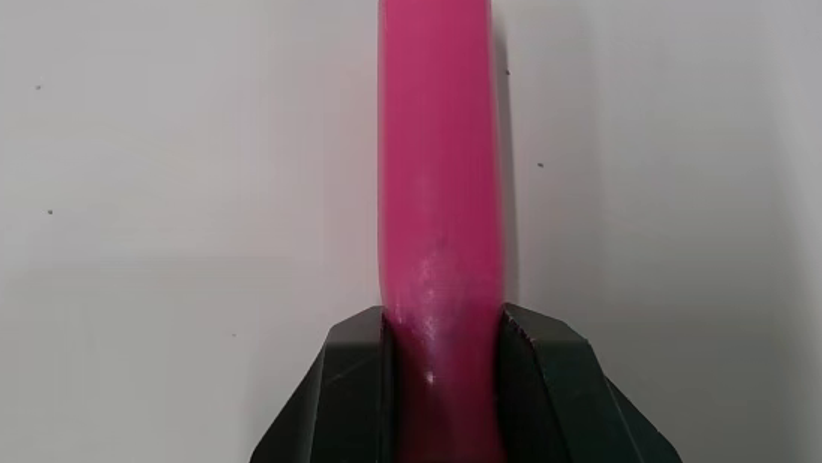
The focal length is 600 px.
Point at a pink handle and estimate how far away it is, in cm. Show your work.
Position in the image: (439, 213)
Edges: (379, 222), (499, 217)
Size in the image = √((499 − 379)² + (222 − 217)²) = 120 px
Actual size ≈ 1.9 cm
Distance = focal length × actual size ÷ size in the image = 600 × 1.9 ÷ 120 = 9.5 cm
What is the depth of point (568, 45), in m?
0.121
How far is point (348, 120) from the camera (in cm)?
11.1
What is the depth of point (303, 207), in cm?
10.6
